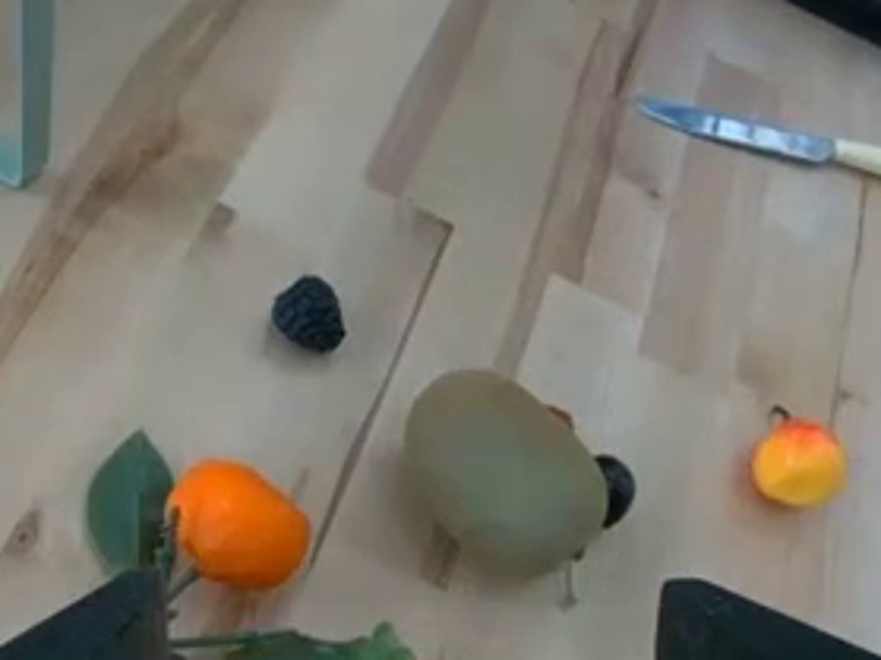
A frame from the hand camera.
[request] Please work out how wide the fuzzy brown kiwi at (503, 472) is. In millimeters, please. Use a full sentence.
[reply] The estimated width of the fuzzy brown kiwi at (503, 472) is 74mm.
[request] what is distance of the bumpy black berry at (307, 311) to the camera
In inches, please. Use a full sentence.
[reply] The bumpy black berry at (307, 311) sits 14.0in from the camera.
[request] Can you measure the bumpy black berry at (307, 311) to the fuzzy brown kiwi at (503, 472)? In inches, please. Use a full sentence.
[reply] A straight line from the bumpy black berry at (307, 311) to the fuzzy brown kiwi at (503, 472) would be 3.6in long.
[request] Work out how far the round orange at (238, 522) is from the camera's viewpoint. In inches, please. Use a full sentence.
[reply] Measured from the camera, the round orange at (238, 522) is 11.2in away.
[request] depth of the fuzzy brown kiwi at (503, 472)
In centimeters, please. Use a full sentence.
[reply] The range from the camera to the fuzzy brown kiwi at (503, 472) is 31.3cm.
